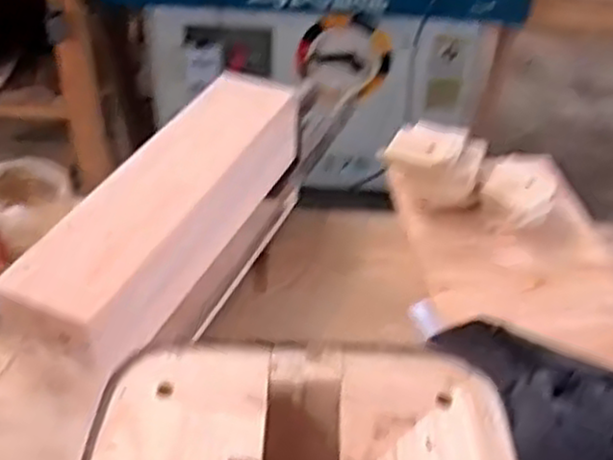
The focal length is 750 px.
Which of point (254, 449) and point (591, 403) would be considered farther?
point (591, 403)

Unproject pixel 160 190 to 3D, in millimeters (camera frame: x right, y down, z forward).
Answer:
(-172, -48, 884)

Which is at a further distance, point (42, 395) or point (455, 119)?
point (455, 119)

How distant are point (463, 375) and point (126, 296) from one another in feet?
1.42

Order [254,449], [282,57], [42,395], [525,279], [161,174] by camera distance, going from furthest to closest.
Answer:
[282,57] > [525,279] > [161,174] > [42,395] > [254,449]

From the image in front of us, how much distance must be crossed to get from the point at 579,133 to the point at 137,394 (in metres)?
2.47

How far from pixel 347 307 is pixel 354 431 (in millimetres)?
602

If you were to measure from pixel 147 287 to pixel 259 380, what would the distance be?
40.3 centimetres

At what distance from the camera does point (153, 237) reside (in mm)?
825

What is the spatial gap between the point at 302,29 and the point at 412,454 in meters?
1.64

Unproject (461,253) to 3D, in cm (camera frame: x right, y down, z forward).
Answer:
(21.9, 3.3, 106.1)

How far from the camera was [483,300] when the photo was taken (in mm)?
999

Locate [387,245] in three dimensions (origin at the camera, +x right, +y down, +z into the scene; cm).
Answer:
(12.3, 2.3, 114.2)

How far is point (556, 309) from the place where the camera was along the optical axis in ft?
3.23

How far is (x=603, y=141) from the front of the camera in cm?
258.5

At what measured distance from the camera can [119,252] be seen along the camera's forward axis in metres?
0.80

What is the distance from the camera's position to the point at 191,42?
197.1cm

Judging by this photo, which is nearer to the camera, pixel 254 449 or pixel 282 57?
pixel 254 449

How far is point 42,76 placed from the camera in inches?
82.66

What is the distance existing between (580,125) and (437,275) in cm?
183.4

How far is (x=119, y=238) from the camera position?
0.81 meters

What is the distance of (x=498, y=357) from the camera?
89.3 centimetres

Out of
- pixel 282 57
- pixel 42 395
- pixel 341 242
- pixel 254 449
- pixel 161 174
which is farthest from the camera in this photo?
pixel 282 57
